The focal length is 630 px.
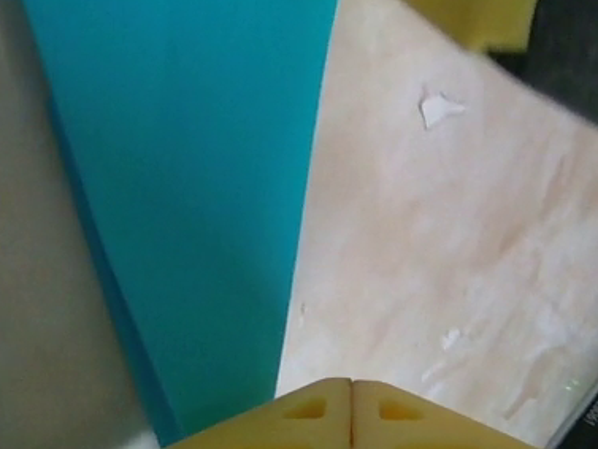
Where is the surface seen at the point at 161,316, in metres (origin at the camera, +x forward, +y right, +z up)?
(0.086, -0.018, -0.012)

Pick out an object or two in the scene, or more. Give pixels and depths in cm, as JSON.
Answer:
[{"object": "paper", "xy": [168, 102], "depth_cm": 7.4}, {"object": "small white fleck", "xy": [440, 108], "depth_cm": 11.7}]

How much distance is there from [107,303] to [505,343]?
0.498 ft

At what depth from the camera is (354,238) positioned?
0.114 meters

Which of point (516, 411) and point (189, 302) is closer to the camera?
point (189, 302)

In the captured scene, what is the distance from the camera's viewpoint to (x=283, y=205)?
0.312ft

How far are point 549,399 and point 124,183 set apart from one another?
0.824ft

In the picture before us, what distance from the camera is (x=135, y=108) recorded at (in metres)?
0.072

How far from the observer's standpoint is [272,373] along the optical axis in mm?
109

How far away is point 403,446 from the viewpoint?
0.073 m

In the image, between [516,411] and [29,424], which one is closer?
[29,424]

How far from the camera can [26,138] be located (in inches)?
2.57

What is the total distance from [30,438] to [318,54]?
0.204ft

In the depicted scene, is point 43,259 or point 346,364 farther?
point 346,364

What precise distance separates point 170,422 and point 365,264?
4.5 cm

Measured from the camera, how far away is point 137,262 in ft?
0.263

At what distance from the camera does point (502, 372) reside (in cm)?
20.8

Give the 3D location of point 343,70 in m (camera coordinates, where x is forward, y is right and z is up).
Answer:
(0.094, 0.007, 0.023)
